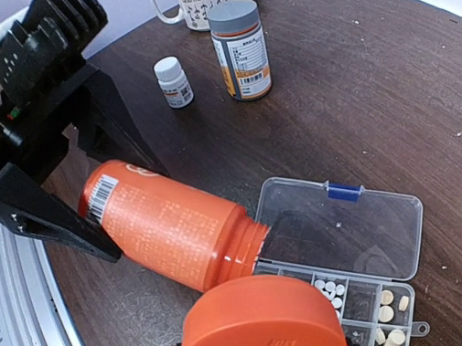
### Name the wider object in real life: the small white bottle @ (174, 83) or the orange bottle @ (194, 236).
the orange bottle

### Horizontally, relative to the orange cap @ (263, 344), is the small white bottle @ (174, 83) left or right in the picture?
left

### The orange cap @ (263, 344) is the target. Does the orange bottle @ (194, 236) need to go farther from the camera or closer to it to reach it? Answer with one word.
closer

### So if the orange bottle @ (194, 236) were to go to where the small white bottle @ (174, 83) is, what's that move in the camera's left/right, up/down and forward/back? A rough figure will do.
7 centimeters to the left, 15 centimeters up and 19 centimeters forward

### If the robot picked up the orange bottle @ (194, 236), which way would it have to carry it in the image to reach the orange cap @ (263, 344), down or up?
down

